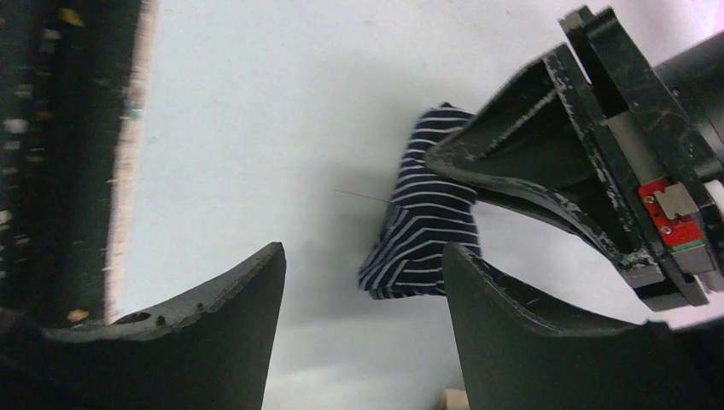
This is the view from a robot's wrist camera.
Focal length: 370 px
Q: need to line the fingers up with the striped cloth @ (429,218), which way, left or right?
A: That's right.
Q: Distance the end effector must still advance to draw level with the striped cloth @ (429,218)?
A: 35mm along the approach axis.
